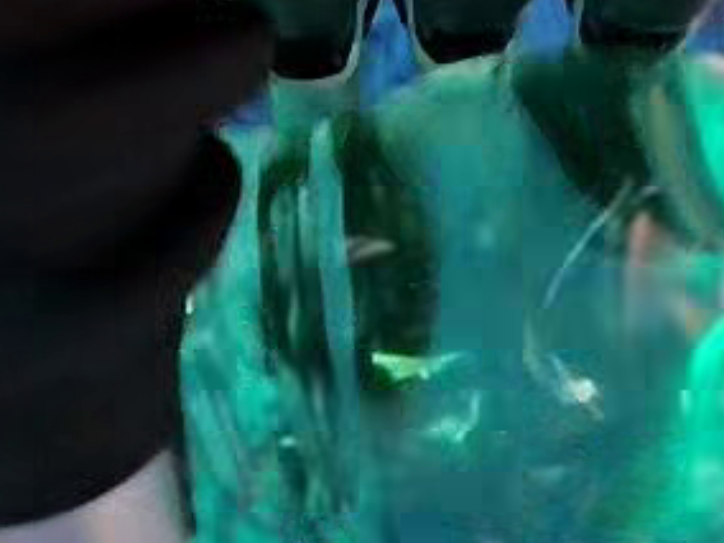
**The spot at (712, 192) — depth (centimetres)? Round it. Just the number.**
10

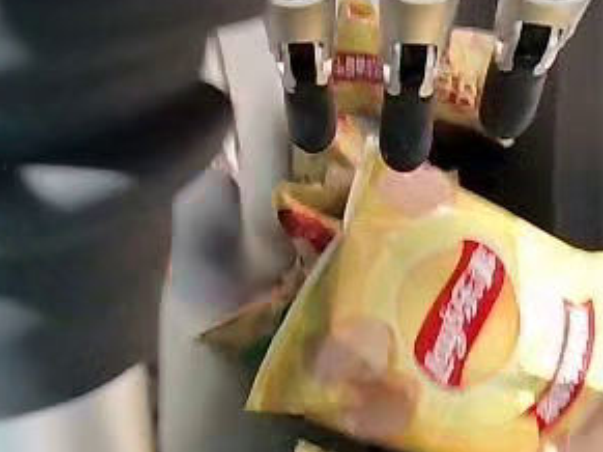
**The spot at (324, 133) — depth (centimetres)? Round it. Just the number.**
20

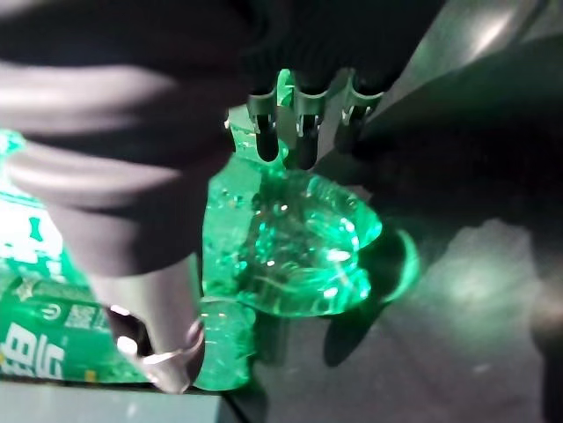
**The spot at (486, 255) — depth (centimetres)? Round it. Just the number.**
10

